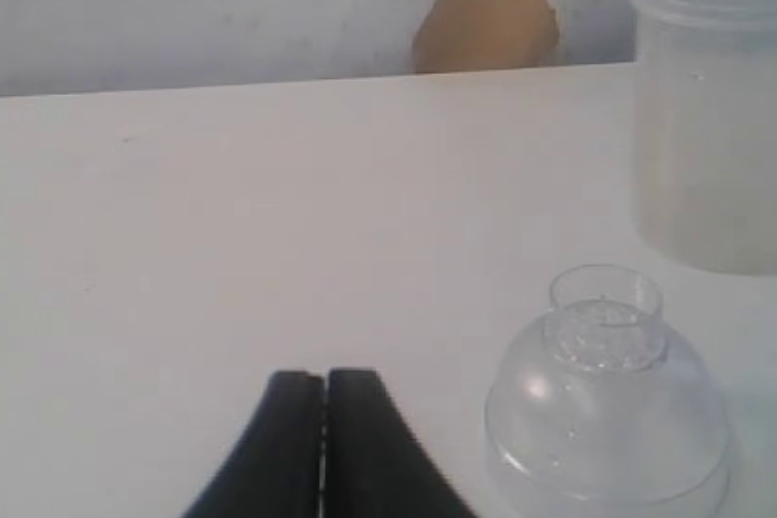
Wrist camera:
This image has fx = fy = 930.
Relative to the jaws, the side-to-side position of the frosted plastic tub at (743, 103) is 19.2 cm right.
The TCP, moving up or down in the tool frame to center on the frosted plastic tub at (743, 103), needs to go 4.5 cm down.
